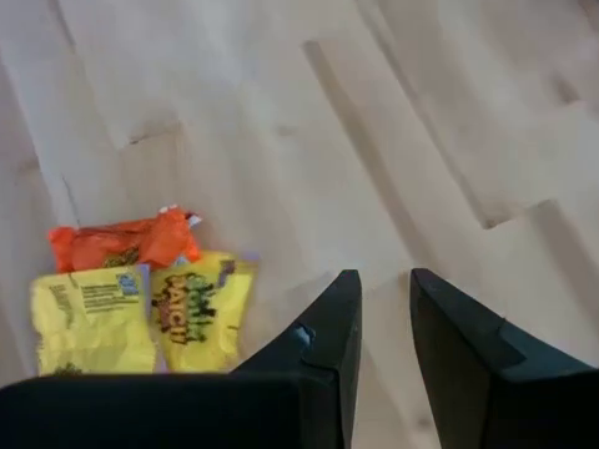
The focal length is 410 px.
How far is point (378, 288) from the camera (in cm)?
22.3
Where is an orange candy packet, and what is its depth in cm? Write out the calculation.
Pixel: (154, 242)
Edge pixels: (54, 257), (191, 233)
Size in pixels = √((191 − 54)² + (257 − 233)²) = 139 px
Real size ≈ 7.3 cm
Distance = focal length × real size / size in pixels = 410 × 7.3 / 139 = 21.5 cm
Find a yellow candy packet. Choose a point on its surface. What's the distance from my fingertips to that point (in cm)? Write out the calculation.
Where the fingertips would meet: at (395, 291), depth ≈ 10.9 cm
Yellow candy packet: at (201, 288), depth ≈ 21.7 cm
Ahead = object depth − fingertip depth = 21.7 − 10.9 = 10.8 cm
Right of the fingertips ≈ -9.3 cm
Down from the fingertips ≈ 1.7 cm
Distance = √(ahead² + right² + down²) = √(10.8² + (-9.3)² + 1.7²) = 14.4 cm
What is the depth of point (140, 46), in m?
0.260
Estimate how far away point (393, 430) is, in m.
0.209
